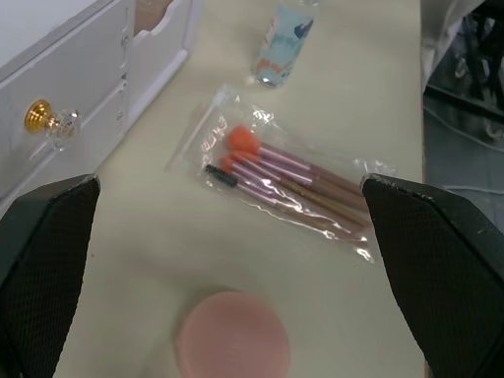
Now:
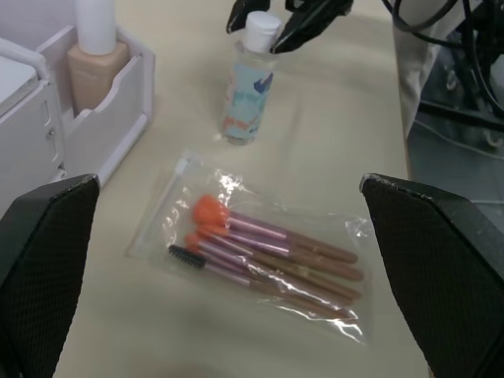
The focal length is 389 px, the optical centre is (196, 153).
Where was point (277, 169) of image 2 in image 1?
[303, 113]
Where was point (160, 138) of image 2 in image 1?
[197, 73]
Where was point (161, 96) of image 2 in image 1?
[198, 36]
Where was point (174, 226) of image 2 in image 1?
[211, 150]
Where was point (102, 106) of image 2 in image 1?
[157, 30]
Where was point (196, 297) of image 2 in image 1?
[228, 210]
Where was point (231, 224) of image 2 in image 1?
[262, 153]
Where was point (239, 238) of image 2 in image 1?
[268, 165]
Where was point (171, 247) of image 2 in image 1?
[208, 166]
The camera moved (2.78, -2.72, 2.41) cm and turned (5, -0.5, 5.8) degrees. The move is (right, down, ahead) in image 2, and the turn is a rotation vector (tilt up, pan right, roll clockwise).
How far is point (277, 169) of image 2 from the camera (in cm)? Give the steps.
In image 1: (303, 113)
Lens distortion: small
Without the rotation = (303, 113) rotated by (-5, 0.5, -5.8) degrees = (303, 136)
Shift in y = 136 - 169 = -33 px
Pixels from centre = 136 - 153 = -17 px
Depth = (focal length × move down - pixels from centre × move ahead) / shift = (389 × (-2.72) - (-17) × 2.41) / (-33) = (-1058.08 - (-40.97)) / (-33) = -1017.11 / (-33) = 30.8 cm
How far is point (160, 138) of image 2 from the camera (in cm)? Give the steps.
In image 1: (197, 73)
Lens distortion: small
Without the rotation = (197, 73) rotated by (-5, 0.5, -5.8) degrees = (194, 108)
Shift in x = 194 - 160 = 34 px
Pixels from centre = 194 - 196 = -2 px
Depth = (focal length × move right - pixels from centre × move ahead) / shift = (389 × 2.78 - (-2) × 2.41) / 34 = (1081.42 - (-4.82)) / 34 = 1086.24 / 34 = 31.9 cm
